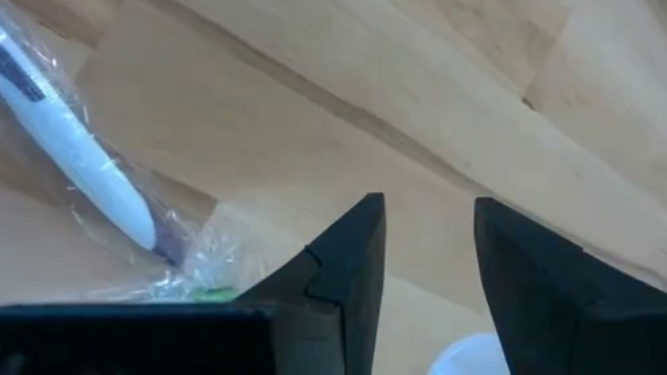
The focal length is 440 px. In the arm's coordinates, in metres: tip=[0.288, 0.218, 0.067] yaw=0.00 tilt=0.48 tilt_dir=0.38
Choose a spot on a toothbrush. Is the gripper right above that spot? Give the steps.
Toothbrush: pixel (47, 118)
Spot straight below the gripper: (353, 166)
Gap right in the picture ≈ -0.088 m
Gap up in the picture ≈ 0.023 m
Picture right, in the arm's axes = (cos(yaw), sin(yaw)) = (cos(0.00), sin(0.00)) = (1.000, 0.000)
Picture up, in the arm's axes = (-sin(yaw), cos(yaw)) = (0.000, 1.000)
Move = gap right × picture right + gap up × picture up = -0.088 × (1.000, 0.000) + 0.023 × (0.000, 1.000) = (-0.088, 0.023) m
Target = tip + move = (0.288, 0.218) + (-0.088, 0.023) = (0.200, 0.241) m
Length of the move = √((-0.088)² + 0.023²) = 0.091 m
Lined up (within 0.02 m)? 0.091 ≥ 0.02, so no
